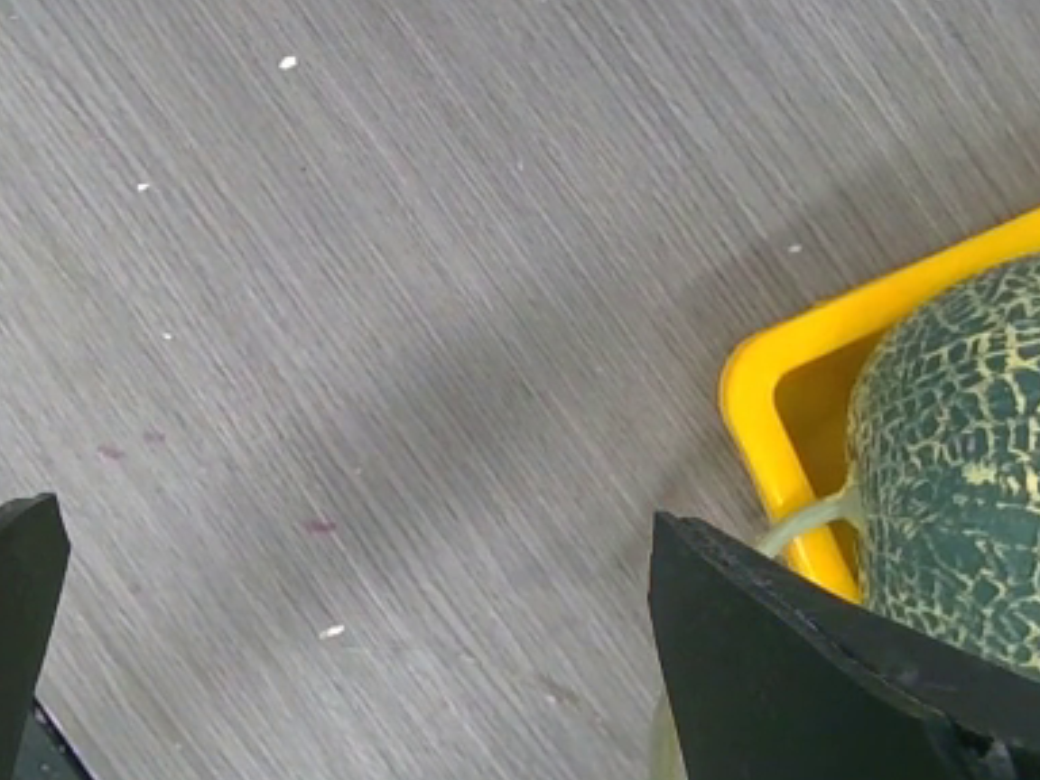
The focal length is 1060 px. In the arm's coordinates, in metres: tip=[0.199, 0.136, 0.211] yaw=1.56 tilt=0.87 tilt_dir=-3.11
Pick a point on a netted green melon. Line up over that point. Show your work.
Netted green melon: pixel (1035, 496)
Spot straight below the gripper: (388, 458)
Gap right in the picture ~ 0.130 m
Gap up in the picture ~ 0.001 m
Picture right, in the arm's axes = (cos(yaw), sin(yaw)) = (cos(1.56), sin(1.56)) = (0.011, 1.000)
Picture up, in the arm's axes = (-sin(yaw), cos(yaw)) = (-1.000, 0.011)
Move = gap right * picture right + gap up * picture up = 0.130 * (0.011, 1.000) + 0.001 * (-1.000, 0.011) = (0.000, 0.130) m
Goal = tip + move = (0.199, 0.136) + (0.000, 0.130) = (0.199, 0.266) m
Distance to move = sqrt(0.000**2 + 0.130**2) = 0.130 m
Already lined up (within 0.02 m)? 0.130 >= 0.02, so no
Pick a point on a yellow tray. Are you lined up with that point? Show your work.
Yellow tray: pixel (784, 448)
Spot straight below the gripper: (388, 458)
Gap right in the picture ~ 0.106 m
Gap up in the picture ~ 0.007 m
Picture right, in the arm's axes = (cos(yaw), sin(yaw)) = (cos(1.56), sin(1.56)) = (0.011, 1.000)
Picture up, in the arm's axes = (-sin(yaw), cos(yaw)) = (-1.000, 0.011)
Move = gap right * picture right + gap up * picture up = 0.106 * (0.011, 1.000) + 0.007 * (-1.000, 0.011) = (-0.006, 0.106) m
Goal = tip + move = (0.199, 0.136) + (-0.006, 0.106) = (0.193, 0.242) m
Distance to move = sqrt((-0.006)**2 + 0.106**2) = 0.106 m
Lined up (within 0.02 m)? 0.106 >= 0.02, so no
